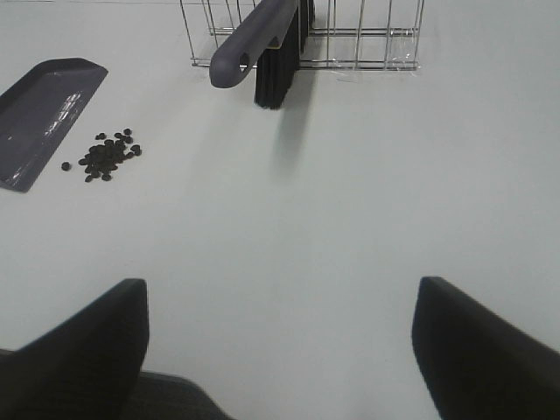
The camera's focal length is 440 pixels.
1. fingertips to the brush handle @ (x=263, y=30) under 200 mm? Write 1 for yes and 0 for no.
0
